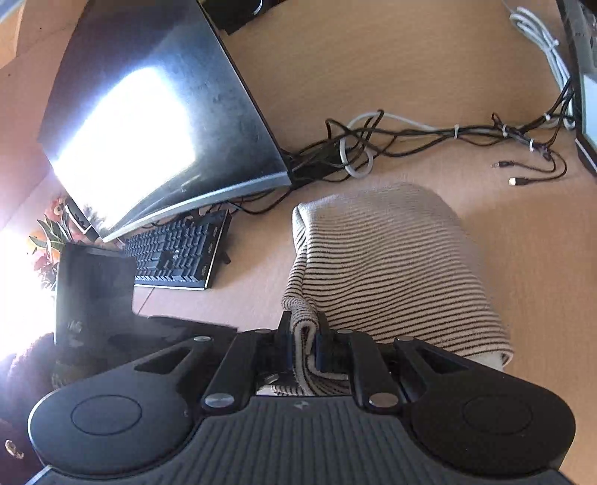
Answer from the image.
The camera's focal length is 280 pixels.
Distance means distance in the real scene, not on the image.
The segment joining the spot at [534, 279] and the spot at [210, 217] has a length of 464 mm.
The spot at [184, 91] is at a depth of 255 mm.
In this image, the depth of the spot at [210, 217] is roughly 457 mm.
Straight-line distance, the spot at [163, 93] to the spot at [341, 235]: 282 mm.
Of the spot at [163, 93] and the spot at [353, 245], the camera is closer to the spot at [353, 245].
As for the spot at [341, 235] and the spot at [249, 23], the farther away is the spot at [249, 23].
